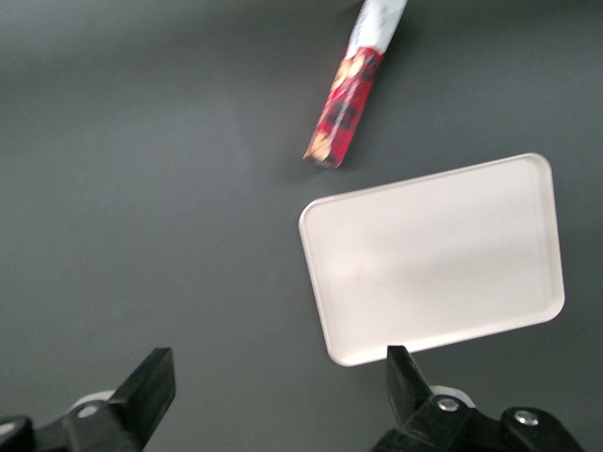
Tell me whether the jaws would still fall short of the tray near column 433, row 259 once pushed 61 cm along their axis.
no
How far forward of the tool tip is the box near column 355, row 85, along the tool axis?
30.2 cm
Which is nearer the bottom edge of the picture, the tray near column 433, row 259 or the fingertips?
the fingertips
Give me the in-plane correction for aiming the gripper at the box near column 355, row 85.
7.5 cm right, 17.8 cm up
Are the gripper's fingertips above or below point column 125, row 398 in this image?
above
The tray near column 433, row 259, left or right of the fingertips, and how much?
21.1 cm right
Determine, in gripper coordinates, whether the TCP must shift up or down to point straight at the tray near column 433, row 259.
down
